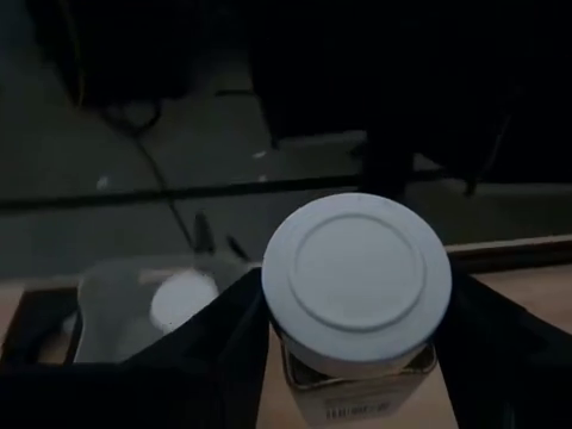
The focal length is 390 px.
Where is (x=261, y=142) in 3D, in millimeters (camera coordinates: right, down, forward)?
(-126, -381, 2053)

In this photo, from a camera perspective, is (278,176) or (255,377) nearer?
(255,377)

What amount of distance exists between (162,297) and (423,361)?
0.222 meters

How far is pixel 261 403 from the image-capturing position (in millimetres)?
332

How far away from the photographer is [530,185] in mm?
1733

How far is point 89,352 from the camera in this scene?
0.325 m

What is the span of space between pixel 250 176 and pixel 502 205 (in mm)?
1160

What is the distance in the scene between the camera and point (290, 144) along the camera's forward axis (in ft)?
6.668

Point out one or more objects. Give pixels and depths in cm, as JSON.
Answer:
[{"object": "pale bin", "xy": [103, 312], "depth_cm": 35.0}, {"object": "white-lidded jar", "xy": [355, 277], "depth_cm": 8.7}]

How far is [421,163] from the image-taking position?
1872 millimetres

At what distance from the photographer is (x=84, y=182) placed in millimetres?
1857

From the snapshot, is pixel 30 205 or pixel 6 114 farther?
pixel 6 114

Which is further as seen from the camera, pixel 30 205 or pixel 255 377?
pixel 30 205

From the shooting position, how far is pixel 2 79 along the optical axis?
100.39 inches

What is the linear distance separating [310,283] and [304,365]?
23mm

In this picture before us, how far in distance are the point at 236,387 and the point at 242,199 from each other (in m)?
1.700

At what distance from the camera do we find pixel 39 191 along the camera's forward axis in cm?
182.2

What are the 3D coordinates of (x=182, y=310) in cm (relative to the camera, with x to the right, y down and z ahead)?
(-7.1, 6.6, 27.1)
